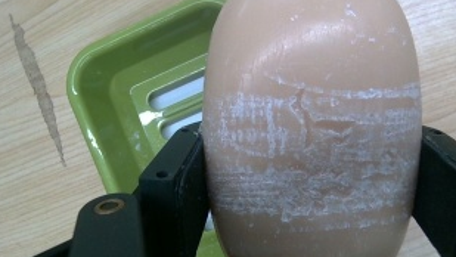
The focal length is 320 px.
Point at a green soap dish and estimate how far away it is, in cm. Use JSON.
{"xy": [136, 71], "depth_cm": 17.0}
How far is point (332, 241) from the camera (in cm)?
7.8
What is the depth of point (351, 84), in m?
0.07
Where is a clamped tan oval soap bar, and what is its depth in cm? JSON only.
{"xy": [312, 127], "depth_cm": 7.2}
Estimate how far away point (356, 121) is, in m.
0.07
